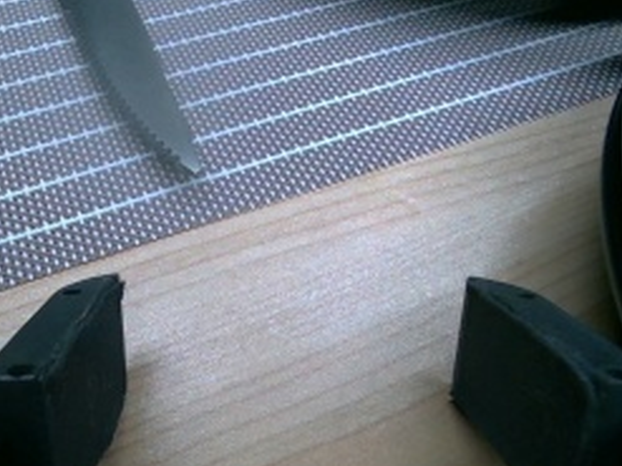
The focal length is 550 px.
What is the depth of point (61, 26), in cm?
15.9
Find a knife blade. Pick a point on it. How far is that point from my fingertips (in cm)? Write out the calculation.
Where the fingertips would meet: pixel (291, 315), depth ≈ 11.2 cm
Knife blade: pixel (144, 81), depth ≈ 13.8 cm
Ahead = object depth - fingertip depth = 13.8 - 11.2 = 2.6 cm
Right of the fingertips ≈ -3.5 cm
Down from the fingertips ≈ -5.8 cm
Straight-line distance = √(ahead² + right² + down²) = √(2.6² + (-3.5)² + (-5.8)²) = 7.3 cm
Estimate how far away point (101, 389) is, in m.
0.081
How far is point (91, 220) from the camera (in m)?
0.124
